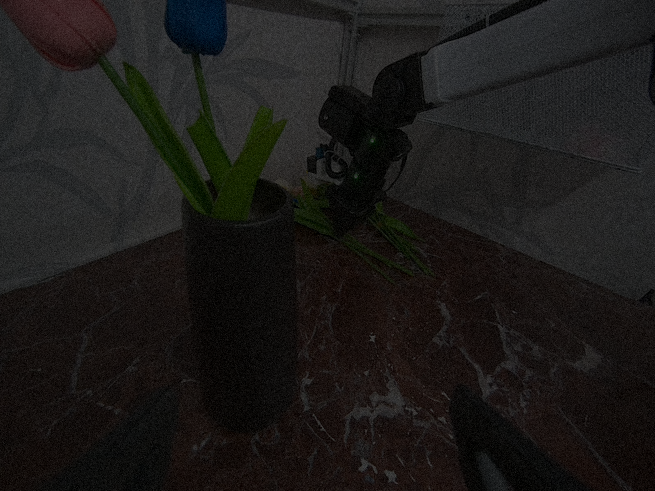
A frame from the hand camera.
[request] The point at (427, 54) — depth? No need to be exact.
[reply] Estimated at 309 millimetres.
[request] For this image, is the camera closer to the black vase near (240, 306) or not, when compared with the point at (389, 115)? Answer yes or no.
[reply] Yes
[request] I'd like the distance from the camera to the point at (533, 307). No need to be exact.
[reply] 461 millimetres or so.
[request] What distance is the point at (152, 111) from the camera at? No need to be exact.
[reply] About 146 millimetres from the camera.
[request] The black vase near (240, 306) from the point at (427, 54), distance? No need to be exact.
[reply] Roughly 316 millimetres in a straight line.
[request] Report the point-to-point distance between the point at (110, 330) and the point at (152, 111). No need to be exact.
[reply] 306 millimetres
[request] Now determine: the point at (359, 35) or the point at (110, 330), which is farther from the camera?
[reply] The farther one is the point at (359, 35).
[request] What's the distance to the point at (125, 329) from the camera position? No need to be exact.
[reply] Roughly 333 millimetres from the viewpoint.
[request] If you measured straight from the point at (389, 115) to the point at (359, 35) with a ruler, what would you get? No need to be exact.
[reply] About 493 millimetres apart.
